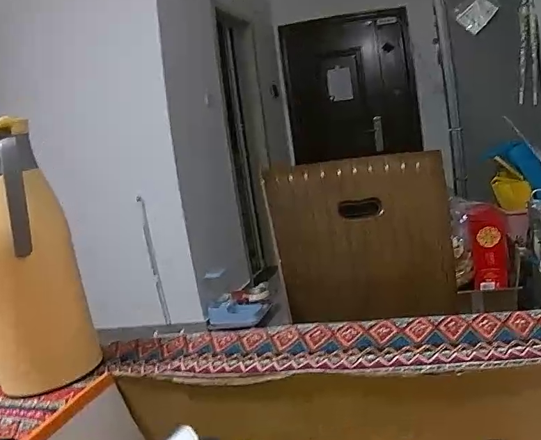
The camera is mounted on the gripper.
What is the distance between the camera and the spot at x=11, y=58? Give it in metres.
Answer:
2.9
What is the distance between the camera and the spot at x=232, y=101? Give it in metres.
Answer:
3.7
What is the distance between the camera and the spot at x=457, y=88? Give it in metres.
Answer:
2.7
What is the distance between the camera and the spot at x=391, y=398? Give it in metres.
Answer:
0.3
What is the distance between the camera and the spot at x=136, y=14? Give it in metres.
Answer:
2.7
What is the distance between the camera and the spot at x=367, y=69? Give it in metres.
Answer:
4.5
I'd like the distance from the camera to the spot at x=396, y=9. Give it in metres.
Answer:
4.4
